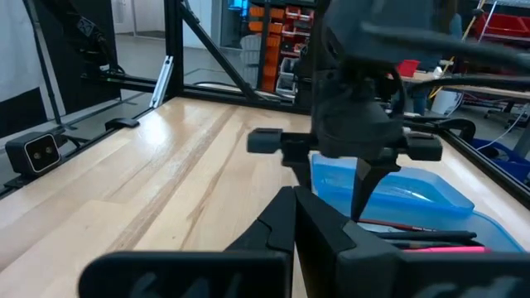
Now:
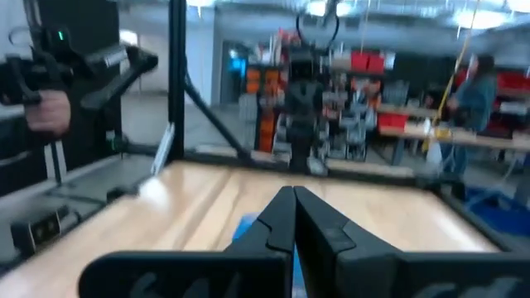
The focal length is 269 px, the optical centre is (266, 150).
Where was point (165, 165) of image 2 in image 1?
[164, 99]
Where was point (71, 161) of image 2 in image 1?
[69, 104]
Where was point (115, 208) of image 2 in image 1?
[114, 138]
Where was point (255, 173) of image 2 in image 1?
[259, 111]
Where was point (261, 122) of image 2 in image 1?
[264, 65]
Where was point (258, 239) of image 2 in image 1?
on the gripper
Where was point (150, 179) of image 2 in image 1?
[149, 113]
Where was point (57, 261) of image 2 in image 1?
[57, 186]
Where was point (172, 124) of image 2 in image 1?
[171, 56]
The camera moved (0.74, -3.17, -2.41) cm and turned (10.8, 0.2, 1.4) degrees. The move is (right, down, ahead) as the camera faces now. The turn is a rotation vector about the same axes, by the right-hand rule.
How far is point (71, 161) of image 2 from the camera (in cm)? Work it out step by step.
In image 1: (69, 104)
Lens distortion: small
Without the rotation = (69, 104) rotated by (-10.8, -0.2, -1.4) degrees = (70, 160)
Shift in x = 70 - 71 = -1 px, too small to triangulate
Depth ~ 259.6 cm
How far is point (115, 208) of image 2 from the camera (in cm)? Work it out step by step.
In image 1: (114, 138)
Lens distortion: small
Without the rotation = (114, 138) rotated by (-10.8, -0.2, -1.4) degrees = (111, 193)
Shift in y = 193 - 208 = -15 px
Pixels from centre = 193 - 150 = 43 px
Depth = (focal length * move down - pixels from centre * move ahead) / shift = (269 * (-3.17) - 43 * (-2.41)) / (-15) = (-852.73 - (-103.63)) / (-15) = -749.1 / (-15) = 49.9 cm
